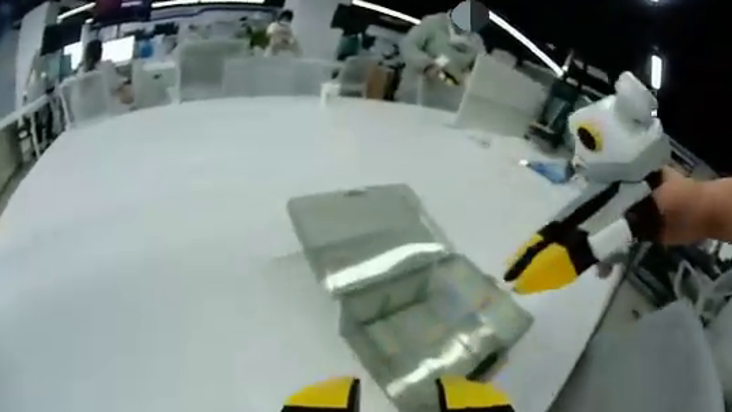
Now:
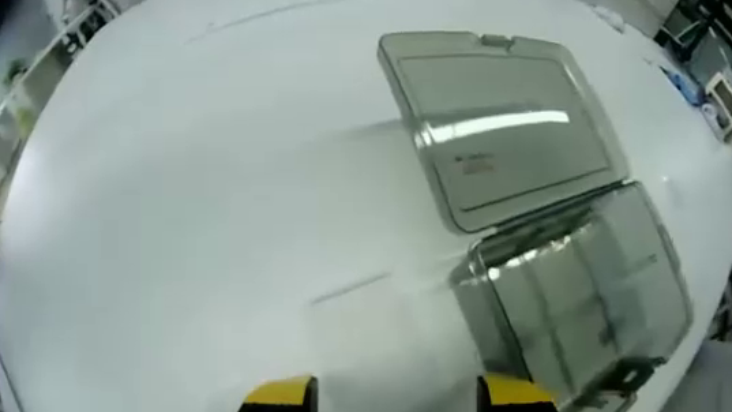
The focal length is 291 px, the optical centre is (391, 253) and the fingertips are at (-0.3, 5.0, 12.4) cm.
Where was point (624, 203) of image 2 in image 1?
[454, 268]
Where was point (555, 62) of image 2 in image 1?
[400, 196]
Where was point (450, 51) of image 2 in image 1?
[330, 203]
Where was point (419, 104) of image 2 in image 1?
[311, 240]
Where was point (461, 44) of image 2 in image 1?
[336, 198]
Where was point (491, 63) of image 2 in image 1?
[358, 204]
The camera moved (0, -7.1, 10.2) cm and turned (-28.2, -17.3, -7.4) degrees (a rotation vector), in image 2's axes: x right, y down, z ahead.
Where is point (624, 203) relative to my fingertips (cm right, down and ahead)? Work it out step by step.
Match in image 1: (454, 268)
Lens distortion: too large to triangulate
Estimated depth ≈ 16.4 cm
Right of the camera ≈ 17.6 cm
Down from the camera ≈ -3.7 cm
From the fingertips = (right, down, depth) - fingertips = (17.6, -3.7, 16.4) - (-0.3, 5.0, 12.4) = (17.9, -8.7, 4.0) cm
If I closed now, would that point be between the fingertips? no
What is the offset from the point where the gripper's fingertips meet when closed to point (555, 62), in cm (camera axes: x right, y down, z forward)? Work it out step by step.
Match in image 1: (400, 196)
Lens distortion: too large to triangulate
Estimated depth ≈ 15.8 cm
Right of the camera ≈ 12.5 cm
Down from the camera ≈ -14.5 cm
From the fingertips = (right, down, depth) - fingertips = (12.5, -14.5, 15.8) - (-0.3, 5.0, 12.4) = (12.8, -19.5, 3.4) cm
If I closed now, would that point be between the fingertips? no
